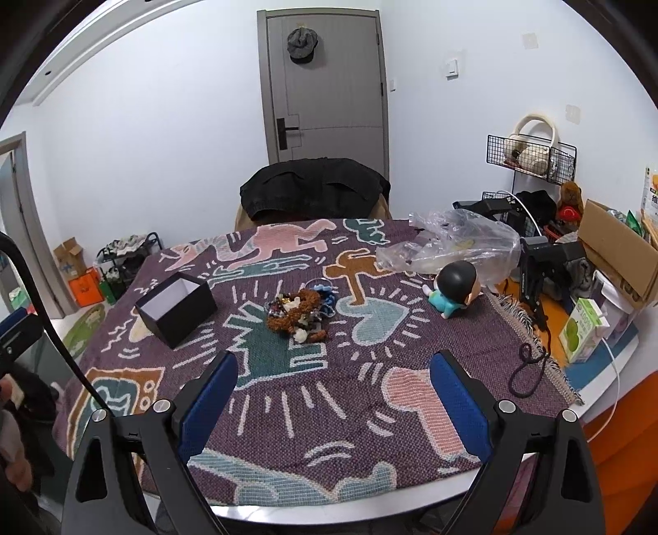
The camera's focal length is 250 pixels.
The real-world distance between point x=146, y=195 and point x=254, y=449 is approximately 206.3 centimeters.
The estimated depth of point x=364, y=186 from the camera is 76.9 centimeters.
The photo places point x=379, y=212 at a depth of 78.5 centimeters.
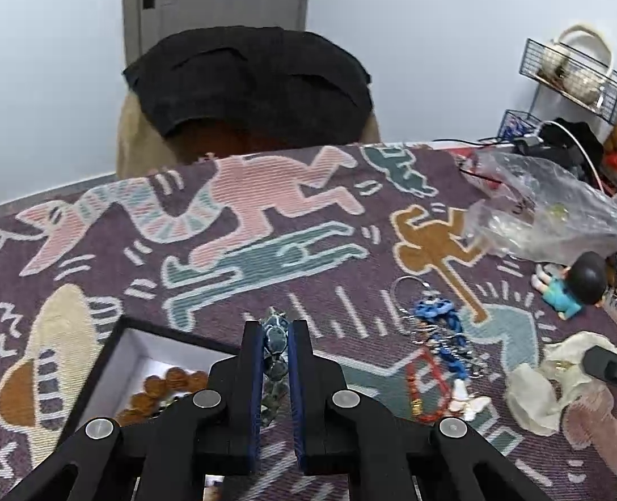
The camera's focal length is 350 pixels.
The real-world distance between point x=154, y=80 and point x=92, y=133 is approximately 114.8 centimeters.
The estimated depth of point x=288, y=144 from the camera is 62.3 centimeters.
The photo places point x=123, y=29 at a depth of 109.5 centimeters.
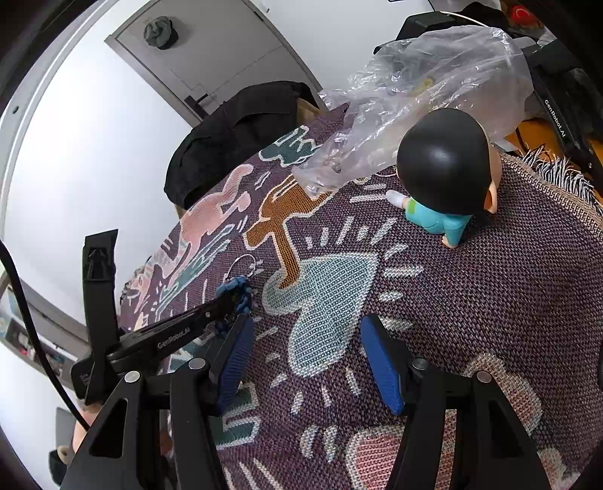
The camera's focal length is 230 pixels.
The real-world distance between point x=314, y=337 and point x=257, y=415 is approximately 8.0 centimeters.
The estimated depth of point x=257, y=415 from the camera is 14.9 centimeters.
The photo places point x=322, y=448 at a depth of 11.0 centimeters.
